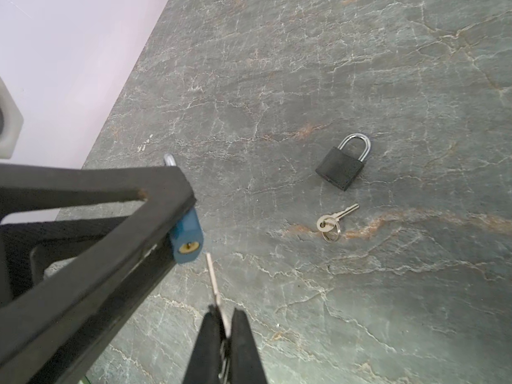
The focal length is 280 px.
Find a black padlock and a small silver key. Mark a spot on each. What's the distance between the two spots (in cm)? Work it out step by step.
Black padlock: pixel (338, 169), depth: about 25.6 cm
Small silver key: pixel (324, 226), depth: about 25.3 cm
Gap in the image plane: about 5.0 cm
Depth gap = 25.6 - 25.3 = 0.3 cm
Total distance = sqrt(gap in the image plane^2 + depth gap^2) = sqrt(5.0^2 + 0.3^2) = 5.0 cm
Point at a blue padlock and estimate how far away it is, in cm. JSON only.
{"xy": [186, 235], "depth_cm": 10.1}
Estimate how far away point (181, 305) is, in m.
0.31
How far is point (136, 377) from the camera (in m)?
0.30
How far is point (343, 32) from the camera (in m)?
0.33
